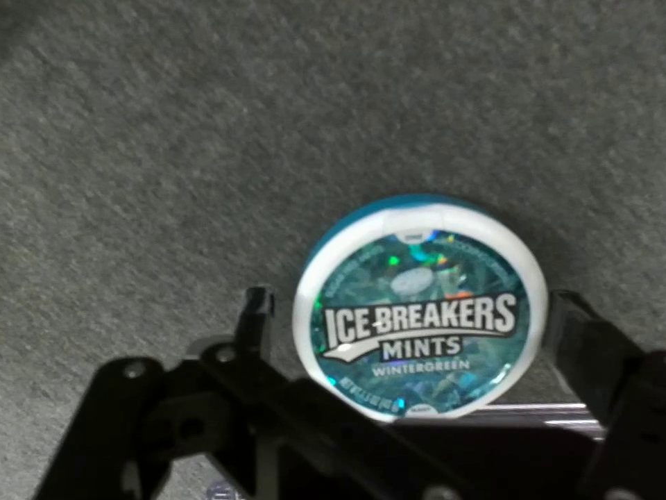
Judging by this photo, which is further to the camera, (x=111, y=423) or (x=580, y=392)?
(x=580, y=392)

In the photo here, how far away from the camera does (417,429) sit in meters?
0.096

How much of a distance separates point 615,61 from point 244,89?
0.339 ft

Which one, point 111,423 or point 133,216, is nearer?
point 111,423

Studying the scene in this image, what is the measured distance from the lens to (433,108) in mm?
147

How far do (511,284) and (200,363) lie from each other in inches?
3.61

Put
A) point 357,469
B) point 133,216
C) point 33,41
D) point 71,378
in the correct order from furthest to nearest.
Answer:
point 71,378 → point 133,216 → point 33,41 → point 357,469

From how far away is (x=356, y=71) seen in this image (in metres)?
0.143

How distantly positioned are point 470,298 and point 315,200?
56 millimetres

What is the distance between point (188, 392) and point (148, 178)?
0.073 meters

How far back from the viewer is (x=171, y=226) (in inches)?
6.34

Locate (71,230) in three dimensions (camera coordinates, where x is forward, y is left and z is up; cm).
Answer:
(16.1, 8.4, 0.6)

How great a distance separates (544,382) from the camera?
0.617ft

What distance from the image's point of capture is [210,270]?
0.168 metres

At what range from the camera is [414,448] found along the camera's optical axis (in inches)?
3.09

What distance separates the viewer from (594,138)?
0.498ft

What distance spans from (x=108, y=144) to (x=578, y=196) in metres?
0.144

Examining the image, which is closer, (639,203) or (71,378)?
(639,203)

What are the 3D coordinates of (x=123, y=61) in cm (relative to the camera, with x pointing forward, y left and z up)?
(14.1, 5.9, 5.3)

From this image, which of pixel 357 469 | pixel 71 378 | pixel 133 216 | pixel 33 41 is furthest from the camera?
pixel 71 378

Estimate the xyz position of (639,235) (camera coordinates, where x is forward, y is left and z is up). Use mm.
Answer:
(164, -97, 5)

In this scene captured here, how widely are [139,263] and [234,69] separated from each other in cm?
7.0

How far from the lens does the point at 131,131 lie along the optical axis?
0.149m
